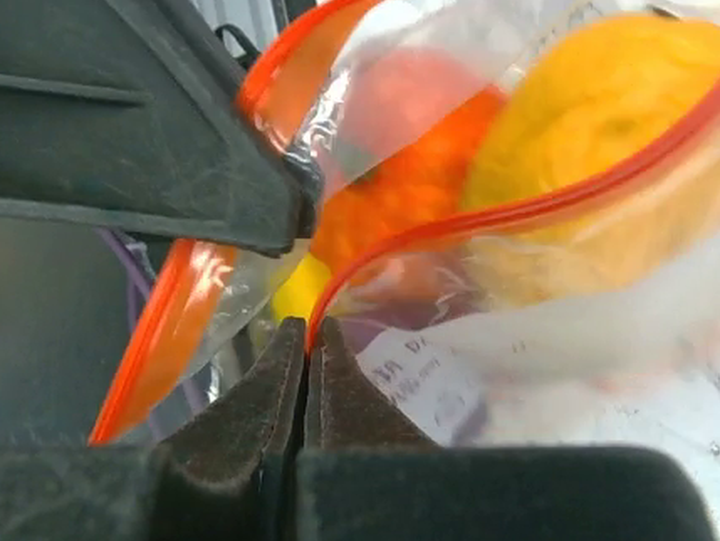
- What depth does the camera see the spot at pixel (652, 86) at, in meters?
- Its depth is about 0.267 meters.
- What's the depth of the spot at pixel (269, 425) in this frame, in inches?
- 3.4 inches, roughly.
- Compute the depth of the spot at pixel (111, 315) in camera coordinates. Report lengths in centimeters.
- About 50.0 centimeters from the camera.
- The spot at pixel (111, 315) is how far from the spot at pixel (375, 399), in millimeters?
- 449 millimeters or so.
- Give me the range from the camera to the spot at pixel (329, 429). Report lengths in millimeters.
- Close to 83 millimeters.
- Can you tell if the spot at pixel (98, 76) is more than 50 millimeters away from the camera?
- yes
